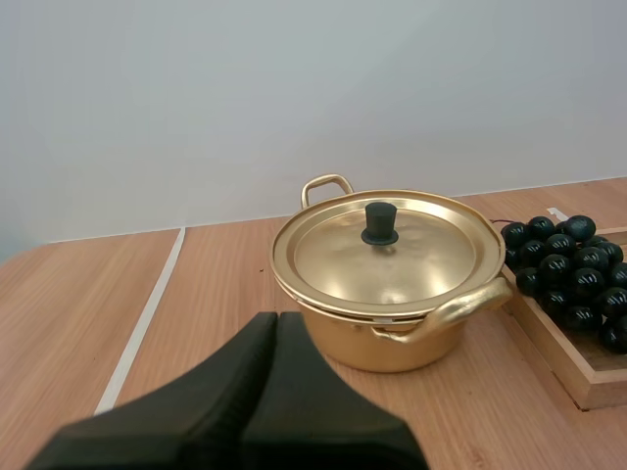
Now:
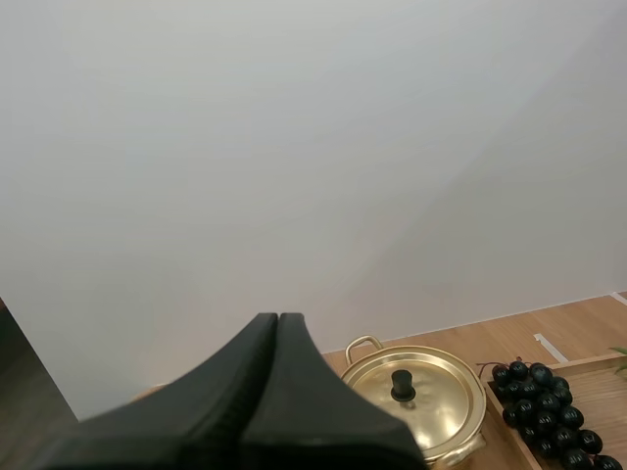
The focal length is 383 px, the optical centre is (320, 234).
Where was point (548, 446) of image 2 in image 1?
[586, 315]
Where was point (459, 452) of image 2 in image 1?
[467, 301]
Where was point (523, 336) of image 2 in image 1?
[533, 209]
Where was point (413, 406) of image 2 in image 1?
[394, 252]
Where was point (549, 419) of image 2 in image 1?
[593, 278]
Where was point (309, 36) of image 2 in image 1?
out of view
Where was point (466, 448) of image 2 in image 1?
[481, 294]
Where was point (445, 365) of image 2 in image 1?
[441, 213]
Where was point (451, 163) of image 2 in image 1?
out of view
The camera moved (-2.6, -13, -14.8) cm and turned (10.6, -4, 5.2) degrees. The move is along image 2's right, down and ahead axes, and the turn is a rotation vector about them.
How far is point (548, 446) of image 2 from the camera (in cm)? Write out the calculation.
Match in image 1: (586, 315)
Lens distortion: small
Without the rotation = (586, 315) rotated by (-10.6, 4, -5.2) degrees = (655, 371)
Shift in x = 655 - 548 = 107 px
Pixels from centre = 655 - 320 = 335 px
Depth = (focal length · move right - pixels from centre · move ahead) / shift = (383 · (-2.6) - 335 · (-14.8)) / 107 = (-995.8 - (-4958)) / 107 = 3962.2 / 107 = 37.0 cm
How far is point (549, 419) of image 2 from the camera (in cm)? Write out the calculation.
Match in image 1: (593, 278)
Lens distortion: small
Without the rotation = (593, 278) rotated by (-10.6, 4, -5.2) degrees = (653, 328)
Shift in x = 653 - 549 = 104 px
Pixels from centre = 653 - 320 = 333 px
Depth = (focal length · move right - pixels from centre · move ahead) / shift = (383 · (-2.6) - 333 · (-14.8)) / 104 = (-995.8 - (-4928.4)) / 104 = 3932.6 / 104 = 37.8 cm
